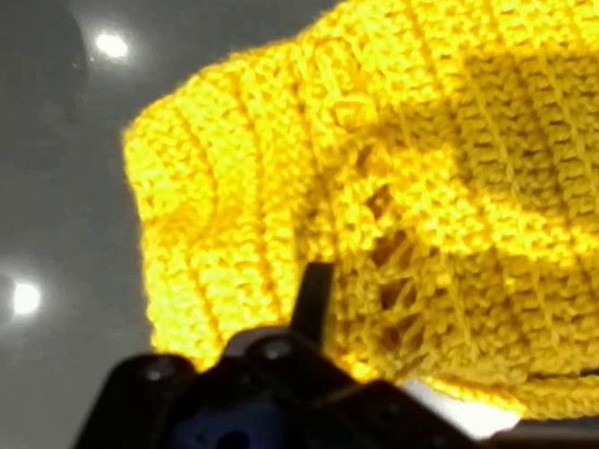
(1) Tell me the distance from the camera to the point at [95, 300].
A. 30 cm
B. 51 cm
Solution: A
(2) Tell me the distance from the camera to the point at [247, 301].
A. 22 cm
B. 12 cm
C. 41 cm
D. 6 cm
Solution: A
(3) Tell me the distance from the camera to the point at [306, 408].
A. 4 cm
B. 14 cm
C. 7 cm
D. 10 cm
Solution: D
(4) Tell me the distance from the camera to the point at [362, 10].
A. 23 cm
B. 11 cm
Solution: A
(5) Tell me the distance from the camera to the point at [459, 57].
A. 42 cm
B. 22 cm
Solution: B
(6) Tell me the distance from the camera to the point at [500, 360].
A. 11 cm
B. 20 cm
Solution: B
(7) Now find how far the point at [459, 57] is from the point at [362, 10].
A. 2 cm
B. 4 cm
Solution: B
(8) If I'm looking through this camera, how far away is the point at [514, 175]?
A. 9 cm
B. 20 cm
Solution: B
